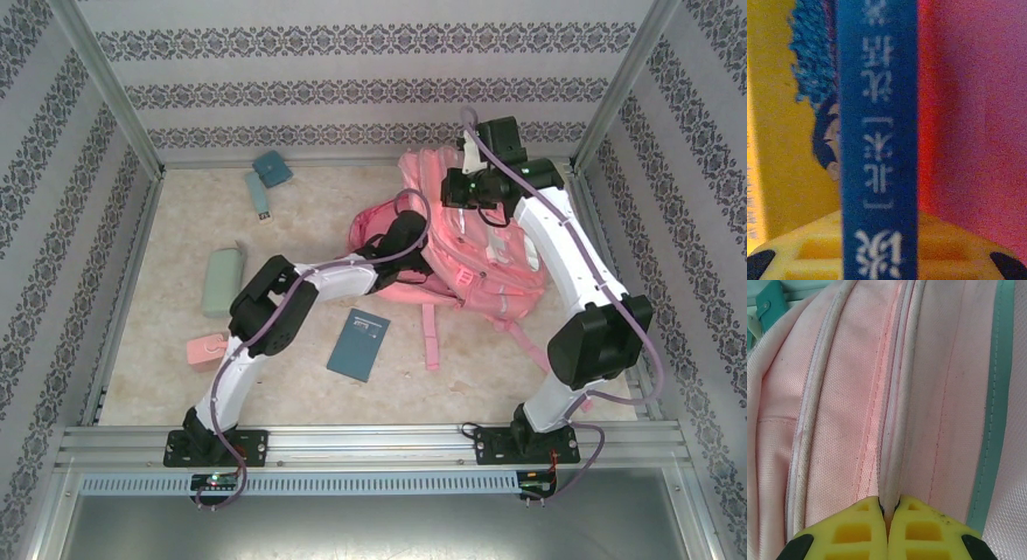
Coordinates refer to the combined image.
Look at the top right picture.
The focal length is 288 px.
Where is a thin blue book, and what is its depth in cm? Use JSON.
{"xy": [874, 85], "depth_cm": 4.5}
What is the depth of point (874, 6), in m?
0.045
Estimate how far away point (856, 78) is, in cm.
4.5
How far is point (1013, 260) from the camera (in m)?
0.061
